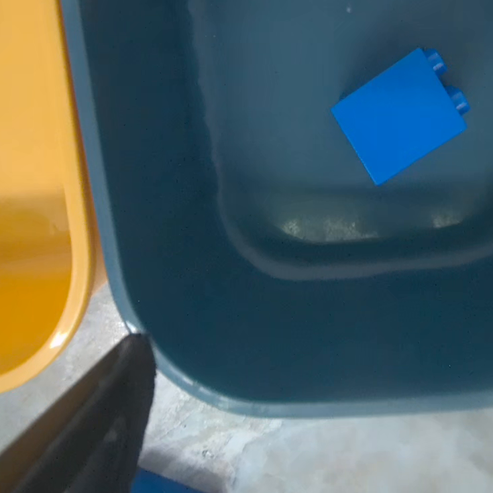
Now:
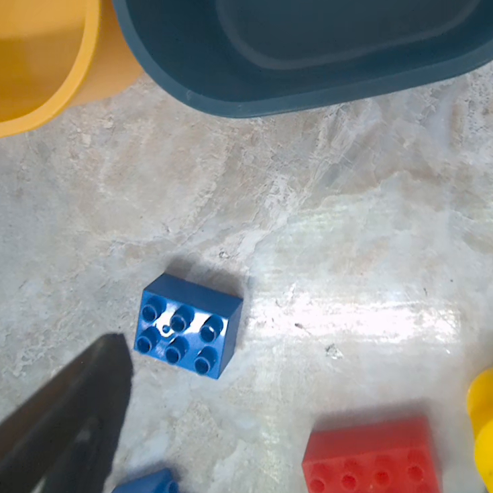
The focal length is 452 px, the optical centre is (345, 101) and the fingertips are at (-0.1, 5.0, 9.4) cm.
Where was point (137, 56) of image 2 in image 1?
[141, 340]
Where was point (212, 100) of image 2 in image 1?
[229, 399]
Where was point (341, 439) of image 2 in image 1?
out of view
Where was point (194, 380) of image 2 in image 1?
out of view
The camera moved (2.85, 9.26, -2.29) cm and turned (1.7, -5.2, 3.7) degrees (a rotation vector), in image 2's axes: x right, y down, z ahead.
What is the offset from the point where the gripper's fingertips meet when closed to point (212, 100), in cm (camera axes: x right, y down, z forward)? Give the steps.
Same point in image 1: (229, 399)
Lens distortion: small
Without the rotation = (229, 399) rotated by (-1.7, 5.2, -3.7) degrees = (290, 419)
Parallax in y = 419 - 100 = 319 px
Pixels from centre = 419 - 101 = 318 px
Depth = (focal length · move down - pixels from centre · move ahead) / parallax = (452 · 9.26 - 318 · (-2.29)) / 319 = (4185.52 - (-728.22)) / 319 = 4913.74 / 319 = 15.4 cm
Right of the camera = (x - centre x) · depth / focal length = (212 - 345) · 15.4 / 452 = -4.5 cm
Down from the camera = (y - centre y) · depth / focal length = (100 - 101) · 15.4 / 452 = 0.0 cm
From the fingertips = (right, down, depth) - fingertips = (-4.5, 0.0, 15.4) - (-0.1, 5.0, 9.4) = (-4.4, -5.0, 6.0) cm
Would the fingertips close on that exact spot? no
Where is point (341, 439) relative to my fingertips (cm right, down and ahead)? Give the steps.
Same point in image 1: out of view, so can't triangulate
Depth ≈ 23.0 cm
Right of the camera ≈ -0.1 cm
Down from the camera ≈ 16.1 cm
From the fingertips = (right, down, depth) - fingertips = (-0.1, 16.1, 23.0) - (-0.1, 5.0, 9.4) = (0.0, 11.1, 13.6) cm
Would the fingertips close on that exact spot? no
